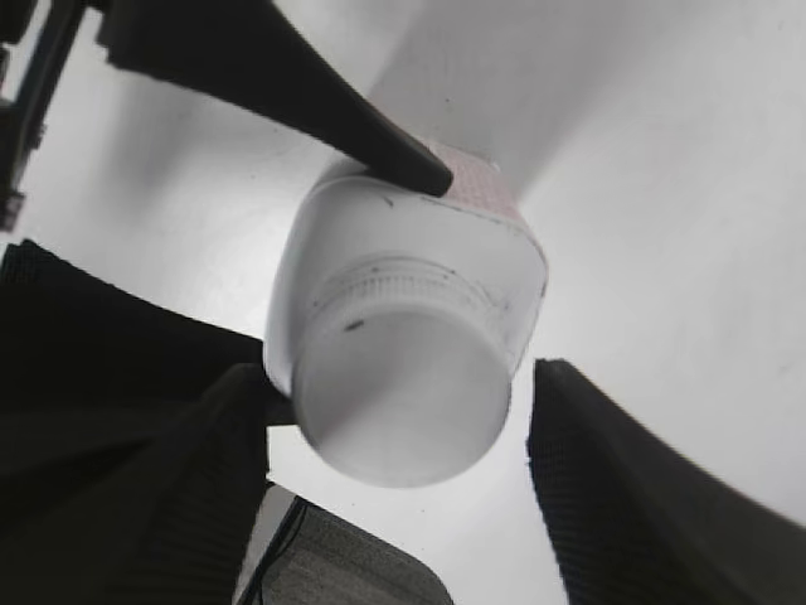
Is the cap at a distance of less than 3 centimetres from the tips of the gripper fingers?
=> yes
